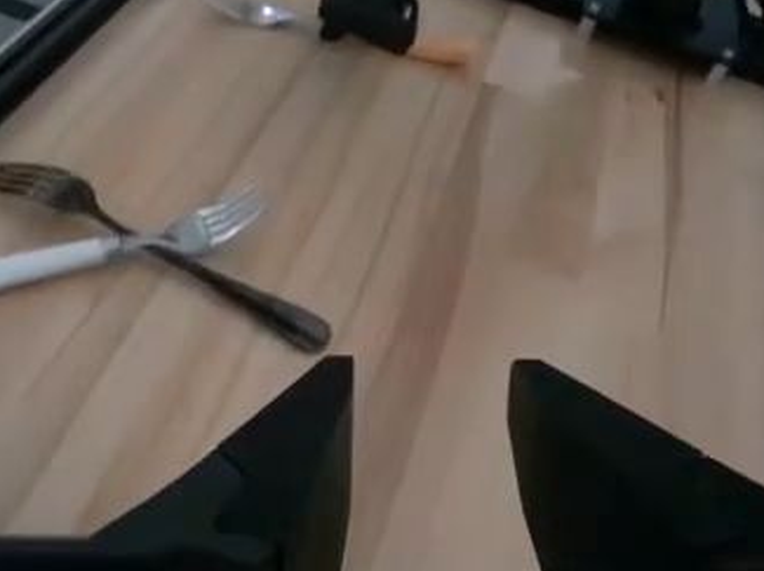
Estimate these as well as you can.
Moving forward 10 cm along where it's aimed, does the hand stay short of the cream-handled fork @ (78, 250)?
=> Yes.
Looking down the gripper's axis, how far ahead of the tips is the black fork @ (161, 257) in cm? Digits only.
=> 27.1
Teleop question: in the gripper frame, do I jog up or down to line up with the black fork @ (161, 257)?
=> down
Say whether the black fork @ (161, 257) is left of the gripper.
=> Yes.
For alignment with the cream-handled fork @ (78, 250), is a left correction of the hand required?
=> Yes.
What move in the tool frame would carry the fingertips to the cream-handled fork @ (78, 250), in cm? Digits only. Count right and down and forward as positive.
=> -15.7, 6.4, 25.7
